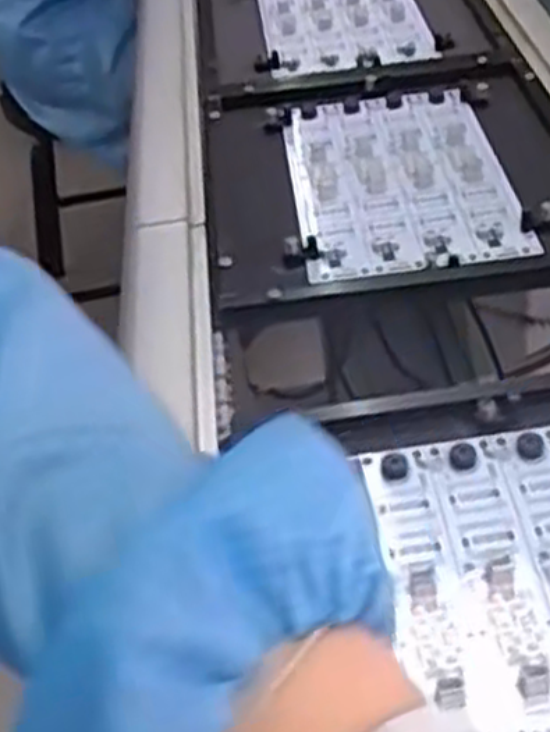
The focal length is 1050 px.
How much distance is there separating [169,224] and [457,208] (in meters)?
0.175

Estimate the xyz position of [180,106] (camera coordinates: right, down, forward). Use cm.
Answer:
(-7.0, -19.2, 76.7)

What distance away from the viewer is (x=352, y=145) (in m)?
0.704

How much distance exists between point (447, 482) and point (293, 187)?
26.3cm

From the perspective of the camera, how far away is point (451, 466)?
1.524 feet

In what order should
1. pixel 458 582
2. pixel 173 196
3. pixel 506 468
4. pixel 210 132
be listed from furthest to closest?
pixel 210 132
pixel 173 196
pixel 506 468
pixel 458 582

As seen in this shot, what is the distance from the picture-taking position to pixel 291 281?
592mm

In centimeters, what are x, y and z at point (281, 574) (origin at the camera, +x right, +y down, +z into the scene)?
(0.2, 4.7, 24.7)

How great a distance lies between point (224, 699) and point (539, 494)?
0.243 metres

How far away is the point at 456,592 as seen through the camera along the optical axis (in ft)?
1.364

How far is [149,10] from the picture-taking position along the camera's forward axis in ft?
3.273

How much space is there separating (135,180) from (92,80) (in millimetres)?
787

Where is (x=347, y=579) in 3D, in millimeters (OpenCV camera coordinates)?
(18, 53, 266)

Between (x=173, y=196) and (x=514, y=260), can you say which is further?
(x=173, y=196)

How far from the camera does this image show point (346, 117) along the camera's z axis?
73.3cm

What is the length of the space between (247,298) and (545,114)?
11.01 inches

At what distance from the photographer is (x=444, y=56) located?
0.784 metres

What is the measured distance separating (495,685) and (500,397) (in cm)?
14.0

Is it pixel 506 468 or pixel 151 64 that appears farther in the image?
pixel 151 64

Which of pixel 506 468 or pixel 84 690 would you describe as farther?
pixel 506 468

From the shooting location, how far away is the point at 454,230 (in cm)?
60.9

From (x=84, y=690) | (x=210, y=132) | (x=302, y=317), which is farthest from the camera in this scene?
(x=210, y=132)

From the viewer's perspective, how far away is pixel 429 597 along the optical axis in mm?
414
